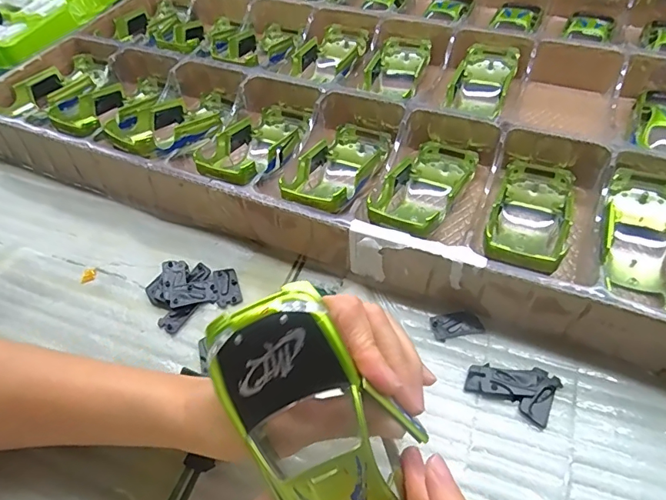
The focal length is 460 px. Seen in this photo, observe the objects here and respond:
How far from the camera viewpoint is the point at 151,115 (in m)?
0.431

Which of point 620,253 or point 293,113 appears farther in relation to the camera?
point 293,113

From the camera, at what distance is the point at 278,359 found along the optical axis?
0.171 meters

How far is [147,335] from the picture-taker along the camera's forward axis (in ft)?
1.074

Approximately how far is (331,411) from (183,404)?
81 mm

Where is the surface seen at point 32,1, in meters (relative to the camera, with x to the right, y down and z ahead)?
(-0.442, -0.365, 0.671)

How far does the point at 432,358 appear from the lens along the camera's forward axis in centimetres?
30.2

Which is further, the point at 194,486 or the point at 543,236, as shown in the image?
the point at 543,236

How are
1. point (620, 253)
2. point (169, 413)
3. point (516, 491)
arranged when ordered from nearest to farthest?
1. point (169, 413)
2. point (516, 491)
3. point (620, 253)

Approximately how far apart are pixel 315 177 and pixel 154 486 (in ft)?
0.854

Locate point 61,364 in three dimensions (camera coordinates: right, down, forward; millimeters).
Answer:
(-151, 63, 253)

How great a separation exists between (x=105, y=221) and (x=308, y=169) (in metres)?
0.184

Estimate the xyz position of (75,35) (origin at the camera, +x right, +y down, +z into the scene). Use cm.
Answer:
(-28.7, -24.0, 50.8)

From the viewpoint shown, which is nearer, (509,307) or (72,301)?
(509,307)

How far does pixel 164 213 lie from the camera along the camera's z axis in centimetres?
39.2

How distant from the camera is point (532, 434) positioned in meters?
0.266

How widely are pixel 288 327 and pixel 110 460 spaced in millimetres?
185

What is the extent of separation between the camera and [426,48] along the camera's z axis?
497 mm

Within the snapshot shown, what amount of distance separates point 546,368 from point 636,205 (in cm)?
15.8

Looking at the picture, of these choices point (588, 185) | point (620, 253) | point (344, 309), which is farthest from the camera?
point (588, 185)

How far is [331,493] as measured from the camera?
16.7cm

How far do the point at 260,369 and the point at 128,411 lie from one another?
0.339 ft

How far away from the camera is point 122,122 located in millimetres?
426
